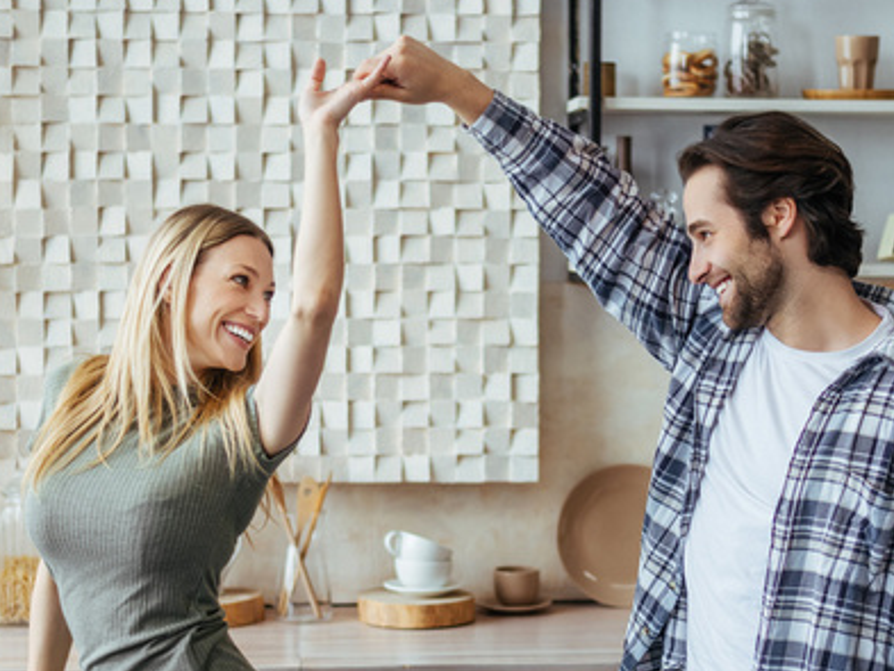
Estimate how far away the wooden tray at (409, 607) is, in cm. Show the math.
Endpoints: (356, 609), (476, 610)
Physical size ≈ 23.2 cm
Size in pixels = √((476 − 356)² + (610 − 609)²) = 120 px
Focal length ≈ 1630 px
Distance from the camera = focal length × physical size ÷ size in pixels = 1630 × 23.2 ÷ 120 = 315.1 cm
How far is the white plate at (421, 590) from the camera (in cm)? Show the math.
Endpoints: (383, 586), (459, 593)
Physical size ≈ 15.1 cm
Size in pixels = √((459 − 383)² + (593 − 586)²) = 76 px
Distance from the camera = focal length × physical size ÷ size in pixels = 1630 × 15.1 ÷ 76 = 323.9 cm
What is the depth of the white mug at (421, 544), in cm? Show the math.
Endpoints: (383, 540), (451, 556)
Physical size ≈ 13.8 cm
Size in pixels = √((451 − 383)² + (556 − 540)²) = 70 px
Distance from the camera = focal length × physical size ÷ size in pixels = 1630 × 13.8 ÷ 70 = 321.3 cm
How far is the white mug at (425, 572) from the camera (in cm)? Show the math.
Endpoints: (394, 574), (451, 578)
Physical size ≈ 11.3 cm
Size in pixels = √((451 − 394)² + (578 − 574)²) = 57 px
Distance from the camera = focal length × physical size ÷ size in pixels = 1630 × 11.3 ÷ 57 = 323.1 cm
